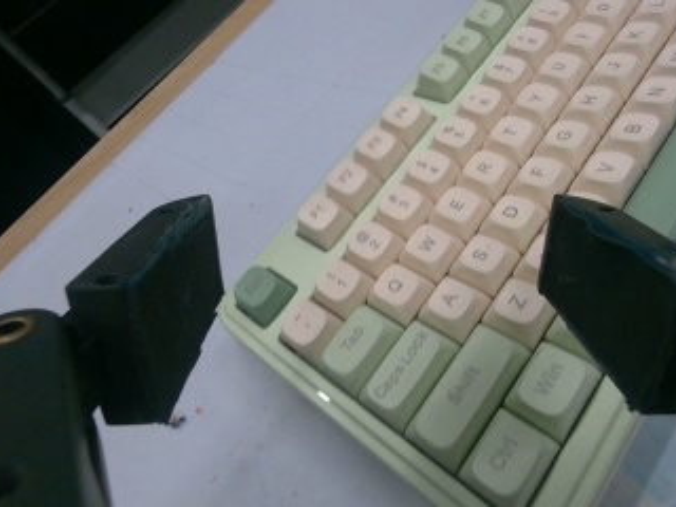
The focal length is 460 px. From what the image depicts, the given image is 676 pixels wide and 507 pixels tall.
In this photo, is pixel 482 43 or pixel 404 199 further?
pixel 482 43

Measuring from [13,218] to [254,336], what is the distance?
169.4 cm

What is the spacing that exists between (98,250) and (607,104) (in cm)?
29.6

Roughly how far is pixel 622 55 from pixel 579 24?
0.090ft

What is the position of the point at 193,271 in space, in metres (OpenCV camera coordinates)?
(-0.028, 0.004, 0.092)

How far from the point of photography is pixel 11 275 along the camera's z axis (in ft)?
1.09

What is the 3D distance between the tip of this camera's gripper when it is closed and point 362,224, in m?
0.07

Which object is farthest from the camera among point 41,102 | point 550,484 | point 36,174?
point 36,174

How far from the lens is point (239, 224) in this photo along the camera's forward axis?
26.0cm

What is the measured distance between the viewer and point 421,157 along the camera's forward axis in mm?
178

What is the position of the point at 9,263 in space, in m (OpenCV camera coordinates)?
(-0.261, 0.008, 0.373)

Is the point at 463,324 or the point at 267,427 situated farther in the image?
the point at 267,427

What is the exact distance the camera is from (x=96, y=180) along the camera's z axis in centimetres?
36.1

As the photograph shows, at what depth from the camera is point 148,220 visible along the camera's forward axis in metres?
0.09

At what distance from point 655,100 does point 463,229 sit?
0.08m

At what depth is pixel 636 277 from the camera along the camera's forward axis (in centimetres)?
7.5

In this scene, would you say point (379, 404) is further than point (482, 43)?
No

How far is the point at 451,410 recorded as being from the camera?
127 millimetres

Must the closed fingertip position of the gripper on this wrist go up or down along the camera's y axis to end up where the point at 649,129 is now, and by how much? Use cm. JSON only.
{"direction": "up", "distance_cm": 3.7}

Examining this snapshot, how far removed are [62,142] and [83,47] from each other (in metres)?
0.30

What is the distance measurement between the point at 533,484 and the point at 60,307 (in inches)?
11.02

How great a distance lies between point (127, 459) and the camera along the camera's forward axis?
0.662 feet

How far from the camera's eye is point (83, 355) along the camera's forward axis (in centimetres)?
7.1

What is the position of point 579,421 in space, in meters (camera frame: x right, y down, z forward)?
(0.065, 0.045, 0.119)

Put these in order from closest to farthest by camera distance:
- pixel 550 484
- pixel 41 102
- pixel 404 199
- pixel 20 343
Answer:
pixel 20 343, pixel 550 484, pixel 404 199, pixel 41 102

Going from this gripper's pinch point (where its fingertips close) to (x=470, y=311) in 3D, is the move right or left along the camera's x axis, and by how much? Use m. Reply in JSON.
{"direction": "right", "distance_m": 0.032}

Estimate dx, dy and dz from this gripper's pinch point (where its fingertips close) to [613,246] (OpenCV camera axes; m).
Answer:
(0.040, 0.003, -0.028)
